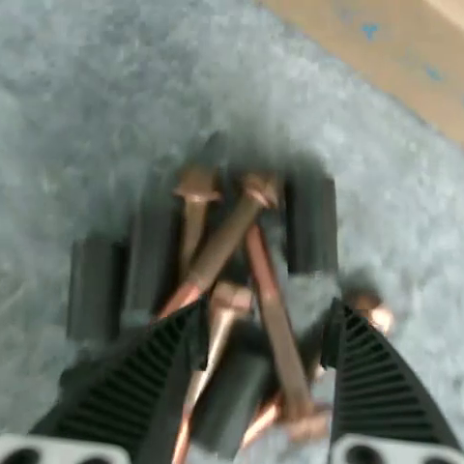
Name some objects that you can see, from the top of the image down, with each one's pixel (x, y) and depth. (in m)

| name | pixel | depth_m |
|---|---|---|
| copper bolt | [196, 186] | 0.155 |
| copper bolt | [259, 191] | 0.155 |
| black cylinder | [310, 197] | 0.153 |
| black cylinder | [97, 268] | 0.153 |
| black cylinder | [152, 277] | 0.151 |
| copper bolt | [229, 303] | 0.152 |
| copper bolt | [368, 304] | 0.155 |
| copper bolt | [271, 413] | 0.153 |
| black cylinder | [222, 414] | 0.150 |
| copper bolt | [304, 421] | 0.140 |

